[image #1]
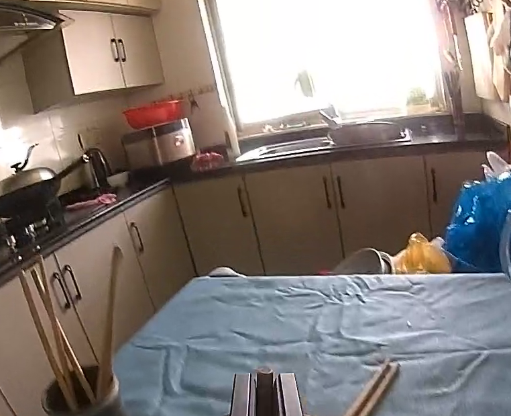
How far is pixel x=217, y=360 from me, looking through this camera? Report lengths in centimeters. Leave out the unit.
52.2
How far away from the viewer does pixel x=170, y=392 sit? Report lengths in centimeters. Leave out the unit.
46.9
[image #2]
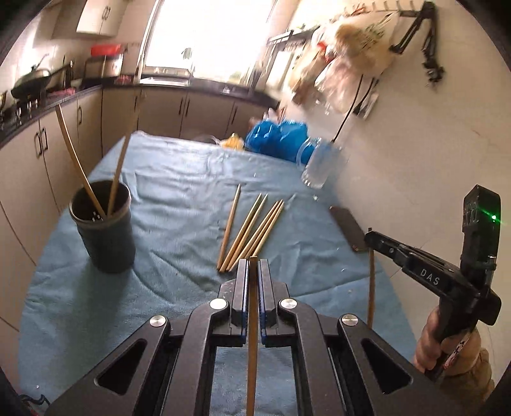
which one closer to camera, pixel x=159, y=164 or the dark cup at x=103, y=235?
dark cup at x=103, y=235
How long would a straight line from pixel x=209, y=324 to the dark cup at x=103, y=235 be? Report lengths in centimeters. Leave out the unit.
17.7
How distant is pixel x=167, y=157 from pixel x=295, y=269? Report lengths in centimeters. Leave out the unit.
41.7
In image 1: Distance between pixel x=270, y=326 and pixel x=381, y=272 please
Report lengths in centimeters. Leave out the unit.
40.1
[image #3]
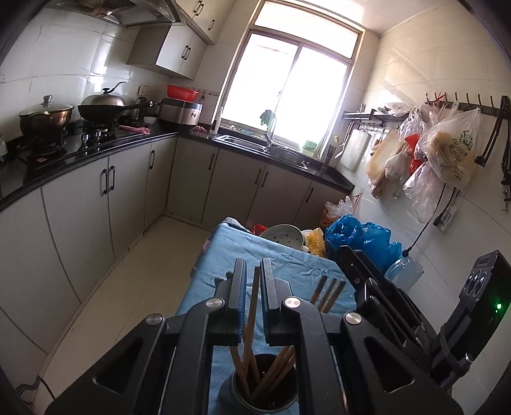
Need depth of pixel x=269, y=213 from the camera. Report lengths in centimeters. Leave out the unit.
158.6
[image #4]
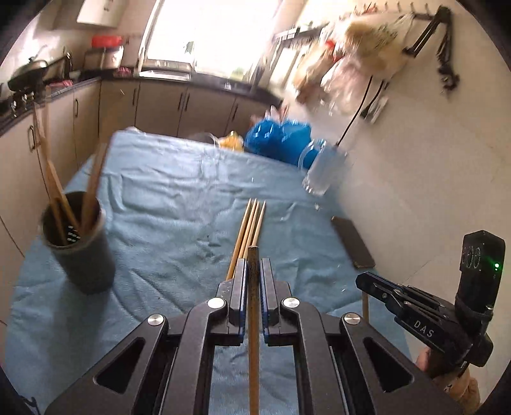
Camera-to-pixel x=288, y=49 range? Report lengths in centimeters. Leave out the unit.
119.6
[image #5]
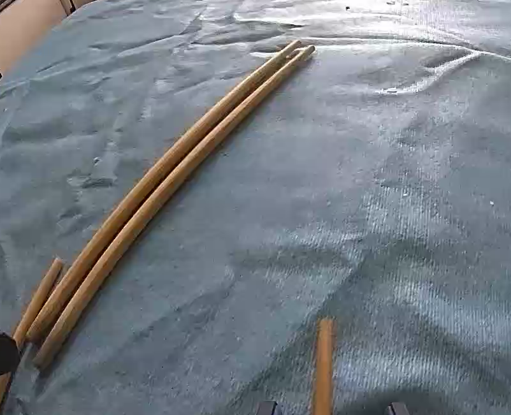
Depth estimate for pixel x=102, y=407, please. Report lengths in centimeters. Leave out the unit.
13.2
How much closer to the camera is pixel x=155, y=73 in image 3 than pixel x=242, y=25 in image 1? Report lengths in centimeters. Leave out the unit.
92.2
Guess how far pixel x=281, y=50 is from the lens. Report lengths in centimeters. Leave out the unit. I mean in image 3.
149.7
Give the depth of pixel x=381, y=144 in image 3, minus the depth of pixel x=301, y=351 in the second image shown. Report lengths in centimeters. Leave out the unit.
97.9
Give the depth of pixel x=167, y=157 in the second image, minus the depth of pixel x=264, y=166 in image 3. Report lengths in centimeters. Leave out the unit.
-94.6
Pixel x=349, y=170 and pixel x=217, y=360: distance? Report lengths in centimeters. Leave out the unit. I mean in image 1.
117.6
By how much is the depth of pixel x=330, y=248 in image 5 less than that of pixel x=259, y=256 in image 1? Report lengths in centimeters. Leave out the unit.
166.9
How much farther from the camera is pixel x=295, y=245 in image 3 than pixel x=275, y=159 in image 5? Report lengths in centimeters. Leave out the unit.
69.1
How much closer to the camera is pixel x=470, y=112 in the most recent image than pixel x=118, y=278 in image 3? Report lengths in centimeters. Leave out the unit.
76.8
